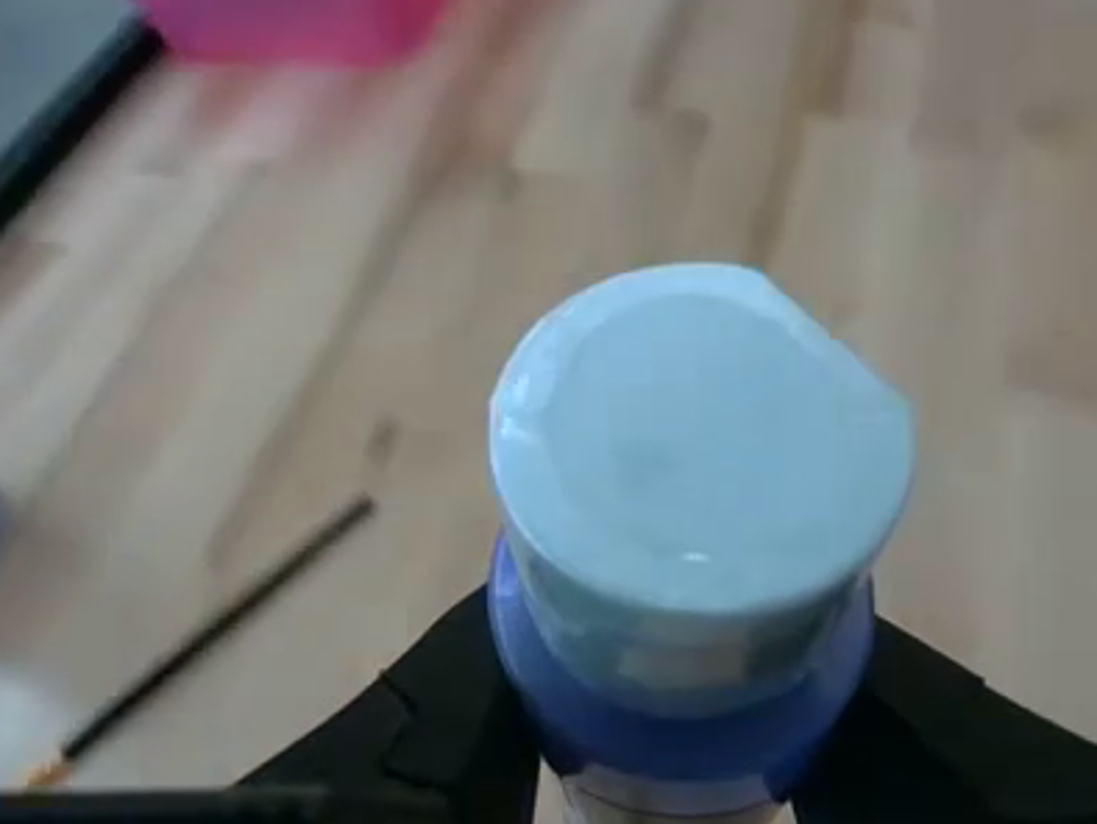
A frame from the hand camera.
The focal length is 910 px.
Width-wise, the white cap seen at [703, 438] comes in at 2.5 cm.
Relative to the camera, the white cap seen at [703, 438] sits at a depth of 5.5 cm.
